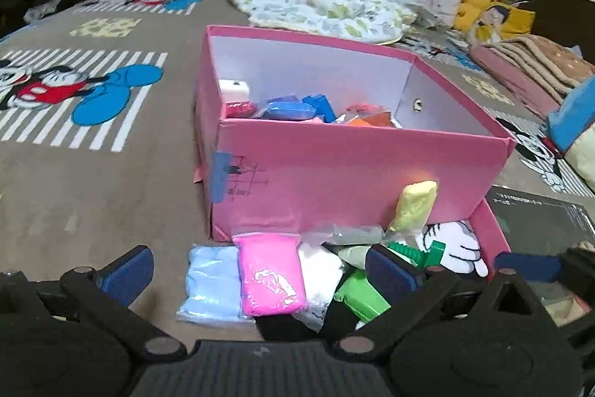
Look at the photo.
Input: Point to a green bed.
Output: This photo doesn't show any green bed.
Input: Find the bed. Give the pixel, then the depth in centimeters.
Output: (42, 184), 25.9 centimetres
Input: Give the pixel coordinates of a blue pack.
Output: (212, 286)
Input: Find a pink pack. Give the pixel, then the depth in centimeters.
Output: (270, 281), 20.7 centimetres
